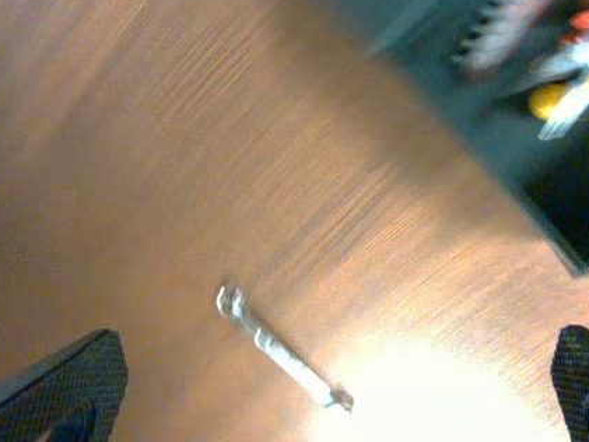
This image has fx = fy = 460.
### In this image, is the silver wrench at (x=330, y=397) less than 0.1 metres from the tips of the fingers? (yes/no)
no

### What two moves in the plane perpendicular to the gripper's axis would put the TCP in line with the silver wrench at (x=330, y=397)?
left 0.011 metres, then down 0.280 metres

